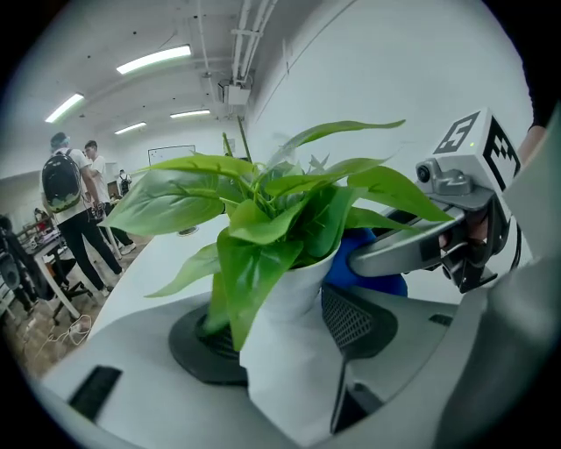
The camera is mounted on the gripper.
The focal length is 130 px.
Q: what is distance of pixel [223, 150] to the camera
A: The camera is 15.2 ft from pixel [223, 150].
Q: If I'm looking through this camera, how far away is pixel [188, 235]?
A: It's about 1.0 ft away.
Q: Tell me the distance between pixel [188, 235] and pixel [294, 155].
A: Roughly 4.3 ft.
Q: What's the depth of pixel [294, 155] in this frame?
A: Roughly 4.4 ft from the viewpoint.
